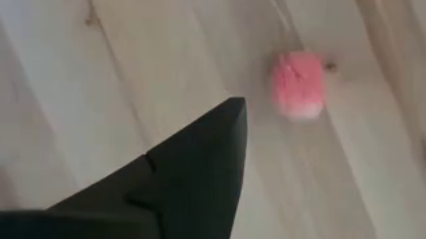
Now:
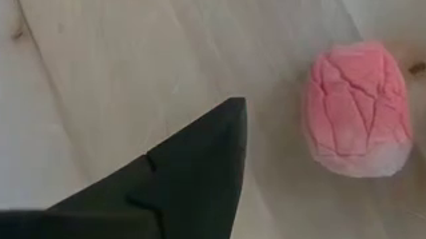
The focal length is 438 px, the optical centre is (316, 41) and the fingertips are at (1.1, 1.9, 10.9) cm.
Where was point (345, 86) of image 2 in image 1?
[293, 75]
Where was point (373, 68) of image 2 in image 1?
[308, 66]
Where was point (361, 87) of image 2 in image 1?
[301, 76]
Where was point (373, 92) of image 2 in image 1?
[307, 79]
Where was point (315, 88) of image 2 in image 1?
[279, 76]
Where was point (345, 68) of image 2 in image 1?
[294, 65]
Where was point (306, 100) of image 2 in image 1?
[274, 81]
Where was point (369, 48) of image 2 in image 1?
[307, 55]
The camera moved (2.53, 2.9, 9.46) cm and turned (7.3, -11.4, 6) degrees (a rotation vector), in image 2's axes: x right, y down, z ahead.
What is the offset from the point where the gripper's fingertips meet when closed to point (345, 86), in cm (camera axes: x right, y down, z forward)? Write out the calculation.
In image 1: (293, 75)
Lens distortion: small
Corrected for the turn = (293, 75) rotated by (-7.3, 11.4, -6) degrees = (388, 130)
Shift in y = 130 - 86 = 44 px
Pixels from centre = 130 - 41 = 89 px
Depth = (focal length * move down - pixels from centre * move ahead) / shift = (438 * 2.9 - 89 * 9.46) / 44 = (1270.2 - 841.94) / 44 = 428.26 / 44 = 9.7 cm
Right of the camera = (x - centre x) * depth / focal length = (345 - 316) * 9.7 / 438 = 0.6 cm
Down from the camera = (y - centre y) * depth / focal length = (86 - 41) * 9.7 / 438 = 1.0 cm
Offset = (right, down, depth) - fingertips = (0.6, 1.0, 9.7) - (1.1, 1.9, 10.9) = (-0.5, -0.9, -1.2) cm
Would closing now pinch that exact spot? maybe
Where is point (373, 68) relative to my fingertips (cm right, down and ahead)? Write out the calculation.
In image 1: (308, 66)
Lens distortion: small
Corrected for the turn = (308, 66) rotated by (-7.3, 11.4, -6) degrees = (402, 120)
Shift in y = 120 - 68 = 52 px
Pixels from centre = 120 - 41 = 79 px
Depth = (focal length * move down - pixels from centre * move ahead) / shift = (438 * 2.9 - 79 * 9.46) / 52 = (1270.2 - 747.34) / 52 = 522.86 / 52 = 10.1 cm
Right of the camera = (x - centre x) * depth / focal length = (373 - 316) * 10.1 / 438 = 1.3 cm
Down from the camera = (y - centre y) * depth / focal length = (68 - 41) * 10.1 / 438 = 0.6 cm
Offset = (right, down, depth) - fingertips = (1.3, 0.6, 10.1) - (1.1, 1.9, 10.9) = (0.2, -1.3, -0.8) cm
Would closing now pinch that exact spot? maybe
